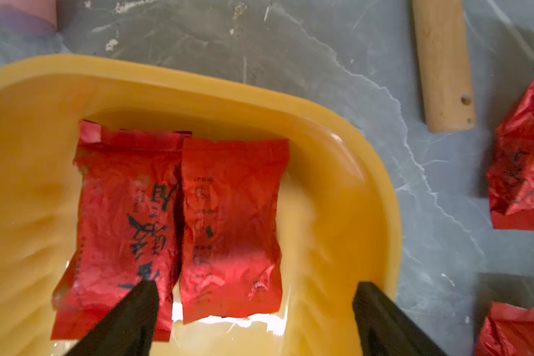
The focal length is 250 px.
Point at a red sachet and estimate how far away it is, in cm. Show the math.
Pixel: (231, 284)
Edge pixels: (185, 230), (276, 231)
Apparent span = √((276 - 185)² + (231 - 230)²) = 91 px
Physical span ≈ 4.4 cm
Depth = focal length · physical span / apparent span = 250 · 4.4 / 91 = 12.1 cm
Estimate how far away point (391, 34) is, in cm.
15.9
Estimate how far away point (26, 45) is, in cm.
13.8
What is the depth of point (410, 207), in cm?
16.5
